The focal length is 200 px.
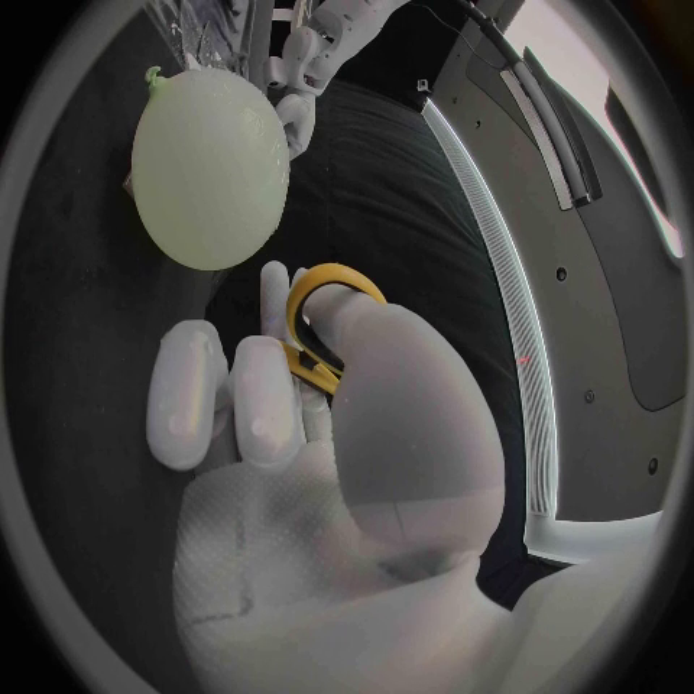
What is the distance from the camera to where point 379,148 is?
115.5 cm

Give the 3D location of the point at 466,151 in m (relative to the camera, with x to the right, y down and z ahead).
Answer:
(1.208, -1.513, 1.297)

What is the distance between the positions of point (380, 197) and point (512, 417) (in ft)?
4.720

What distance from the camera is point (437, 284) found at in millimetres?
974

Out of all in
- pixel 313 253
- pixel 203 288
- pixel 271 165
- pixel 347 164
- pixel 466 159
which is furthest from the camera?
pixel 466 159

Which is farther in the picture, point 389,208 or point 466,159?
point 466,159

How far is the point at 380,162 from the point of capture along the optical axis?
109.9cm

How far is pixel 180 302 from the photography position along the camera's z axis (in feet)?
0.768

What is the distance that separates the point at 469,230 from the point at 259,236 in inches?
66.41

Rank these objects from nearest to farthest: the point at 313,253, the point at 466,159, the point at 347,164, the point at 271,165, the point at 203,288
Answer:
the point at 271,165
the point at 203,288
the point at 313,253
the point at 347,164
the point at 466,159

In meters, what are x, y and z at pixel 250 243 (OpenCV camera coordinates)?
(-0.093, -0.084, 0.177)

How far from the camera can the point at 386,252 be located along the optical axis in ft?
2.930

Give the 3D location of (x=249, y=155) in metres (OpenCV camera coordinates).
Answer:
(-0.073, -0.121, 0.116)

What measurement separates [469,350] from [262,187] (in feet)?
3.746

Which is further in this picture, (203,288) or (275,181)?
(203,288)

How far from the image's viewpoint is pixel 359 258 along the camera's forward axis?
2.728ft

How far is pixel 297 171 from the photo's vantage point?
2.803ft

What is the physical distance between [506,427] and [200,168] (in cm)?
155.1

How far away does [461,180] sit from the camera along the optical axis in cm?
140.7

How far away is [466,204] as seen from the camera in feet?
4.525

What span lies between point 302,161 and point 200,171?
42.40 inches

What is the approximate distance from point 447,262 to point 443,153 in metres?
1.427

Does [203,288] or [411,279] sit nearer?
[203,288]
